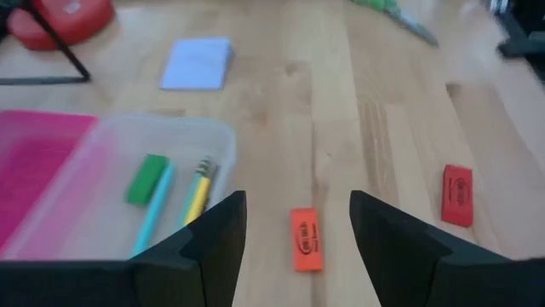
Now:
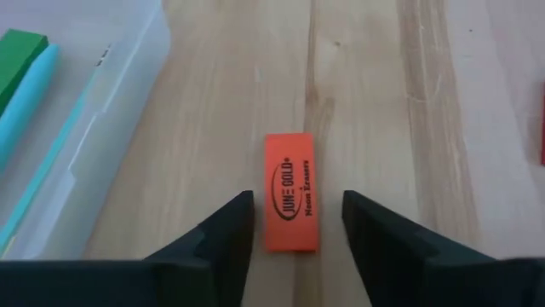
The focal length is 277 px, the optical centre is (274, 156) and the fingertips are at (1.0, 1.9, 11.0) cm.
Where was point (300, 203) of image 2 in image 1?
[312, 245]
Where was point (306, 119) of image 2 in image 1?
[313, 200]
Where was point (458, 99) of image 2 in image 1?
[396, 185]
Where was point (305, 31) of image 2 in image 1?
[310, 148]
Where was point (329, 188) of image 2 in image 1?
[327, 237]
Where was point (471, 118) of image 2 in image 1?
[403, 196]
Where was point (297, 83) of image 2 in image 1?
[306, 180]
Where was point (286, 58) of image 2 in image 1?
[300, 164]
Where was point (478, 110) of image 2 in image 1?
[407, 191]
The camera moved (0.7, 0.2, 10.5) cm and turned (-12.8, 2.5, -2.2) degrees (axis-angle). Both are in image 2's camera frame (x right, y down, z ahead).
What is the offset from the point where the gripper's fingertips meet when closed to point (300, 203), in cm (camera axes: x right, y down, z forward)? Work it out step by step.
In image 1: (312, 245)
Lens distortion: small, but there's too little parallax to triangulate reliably
Depth ≈ 10.3 cm
Right of the camera = (x - centre x) × depth / focal length = (300 - 274) × 10.3 / 277 = 1.0 cm
Down from the camera = (y - centre y) × depth / focal length = (203 - 156) × 10.3 / 277 = 1.7 cm
From the fingertips = (right, down, depth) - fingertips = (1.0, 1.7, 10.3) - (1.0, 1.9, 11.0) = (0.0, -0.2, -0.7) cm
Between the fingers? yes
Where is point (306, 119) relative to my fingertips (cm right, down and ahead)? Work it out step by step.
In image 1: (313, 200)
Lens distortion: small
Corrected for the turn = (313, 200) rotated by (12.8, -2.5, 2.2) degrees = (300, 139)
Parallax in y = 139 - 119 = 20 px
Pixels from centre = 139 - 156 = -17 px
Depth = (focal length × move down - pixels from centre × move ahead) / parallax = (277 × 0.2 - (-17) × 10.5) / 20 = (55.4 - (-178.5)) / 20 = 233.9 / 20 = 11.7 cm
Right of the camera = (x - centre x) × depth / focal length = (306 - 274) × 11.7 / 277 = 1.4 cm
Down from the camera = (y - centre y) × depth / focal length = (119 - 156) × 11.7 / 277 = -1.6 cm
From the fingertips = (right, down, depth) - fingertips = (1.4, -1.6, 11.7) - (1.0, 1.9, 11.0) = (0.4, -3.5, 0.7) cm
Between the fingers? no
